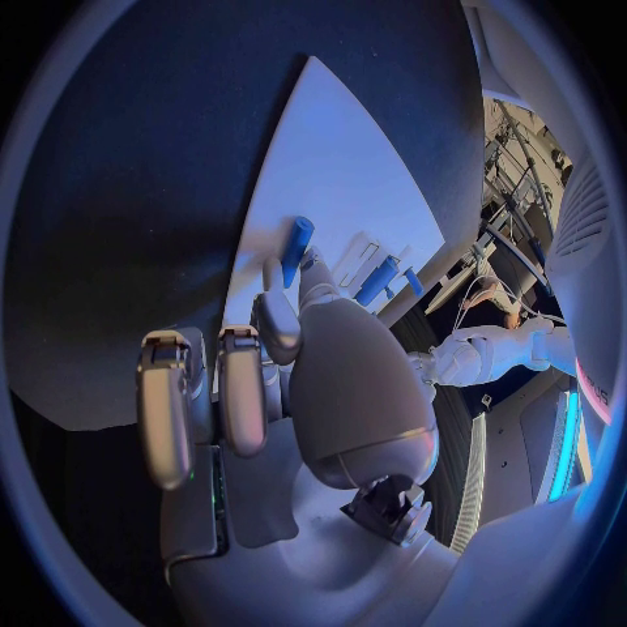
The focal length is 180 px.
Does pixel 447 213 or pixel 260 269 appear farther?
pixel 447 213

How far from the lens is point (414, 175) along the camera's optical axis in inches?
5.21

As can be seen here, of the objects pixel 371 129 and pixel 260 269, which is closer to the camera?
pixel 371 129

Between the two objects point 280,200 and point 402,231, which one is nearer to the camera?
point 280,200

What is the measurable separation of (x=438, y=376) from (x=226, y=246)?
1.459 feet

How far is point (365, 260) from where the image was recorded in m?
0.176

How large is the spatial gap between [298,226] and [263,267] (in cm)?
3.7

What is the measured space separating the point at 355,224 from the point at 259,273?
9.2 cm

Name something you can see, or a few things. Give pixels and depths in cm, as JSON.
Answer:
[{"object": "small blue peg", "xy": [297, 250], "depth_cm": 12.2}]

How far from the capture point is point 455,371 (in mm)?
297

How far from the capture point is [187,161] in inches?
2.40

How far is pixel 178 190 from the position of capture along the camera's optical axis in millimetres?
68

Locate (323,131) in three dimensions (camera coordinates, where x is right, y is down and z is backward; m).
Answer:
(0.008, -0.082, -0.079)

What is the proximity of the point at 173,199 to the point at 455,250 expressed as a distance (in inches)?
24.15

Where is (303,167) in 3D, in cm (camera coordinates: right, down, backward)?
(-0.3, -6.9, -9.2)

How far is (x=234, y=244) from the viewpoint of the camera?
11.2cm

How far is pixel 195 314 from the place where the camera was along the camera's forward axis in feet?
0.446

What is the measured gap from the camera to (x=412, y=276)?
0.883 feet
